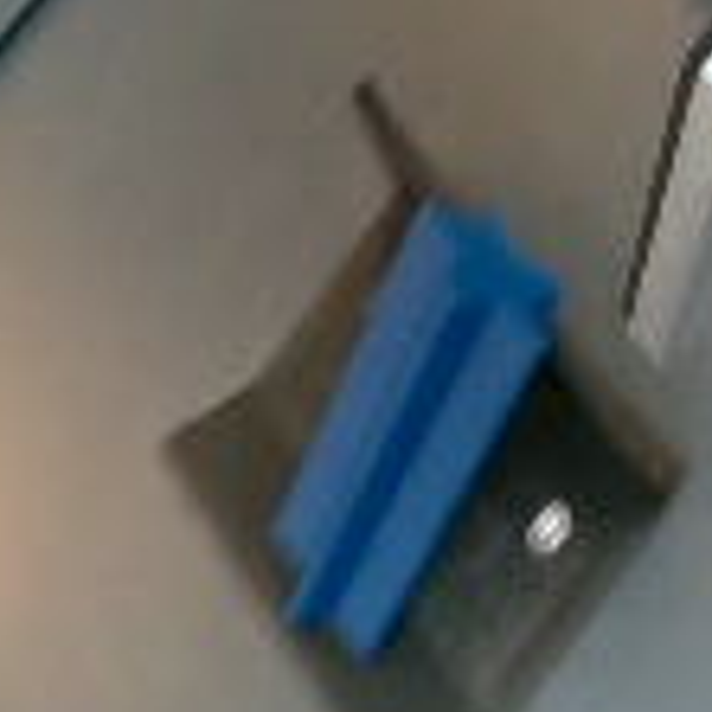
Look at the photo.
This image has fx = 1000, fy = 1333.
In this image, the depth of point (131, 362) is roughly 36.9 cm.
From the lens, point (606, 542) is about 31.5 cm away.
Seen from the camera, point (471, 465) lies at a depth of 26.7 cm.
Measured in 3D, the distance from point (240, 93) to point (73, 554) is 13.9 cm.
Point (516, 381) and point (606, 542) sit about 8.3 cm from each other.
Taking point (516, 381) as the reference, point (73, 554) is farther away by 11.1 cm.
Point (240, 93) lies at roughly 37.4 cm from the camera.
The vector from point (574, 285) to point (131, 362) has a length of 16.0 cm.
